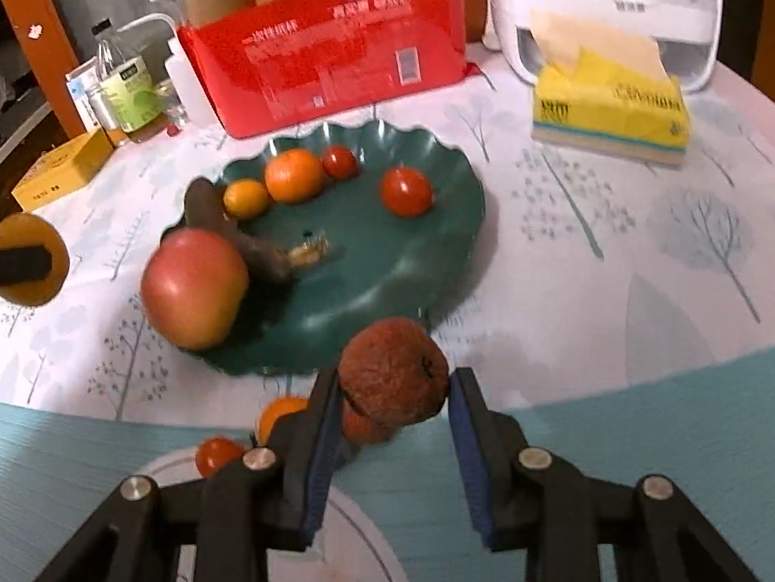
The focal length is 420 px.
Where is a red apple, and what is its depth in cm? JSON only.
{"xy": [195, 289], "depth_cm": 19.9}
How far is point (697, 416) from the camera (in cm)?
16.4
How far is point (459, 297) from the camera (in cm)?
24.4
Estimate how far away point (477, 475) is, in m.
0.076
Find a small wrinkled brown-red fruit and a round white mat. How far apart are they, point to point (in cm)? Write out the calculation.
Small wrinkled brown-red fruit: at (394, 371), depth ~ 10.6 cm
Round white mat: at (339, 573), depth ~ 15.2 cm
Difference across the image ~ 11.4 cm
Depth difference = 15.2 - 10.6 = 4.6 cm
Total distance = sqrt(difference across the image**2 + depth difference**2) = sqrt(11.4**2 + 4.6**2) = 12.3 cm
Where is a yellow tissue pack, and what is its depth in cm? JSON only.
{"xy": [609, 114], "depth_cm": 28.3}
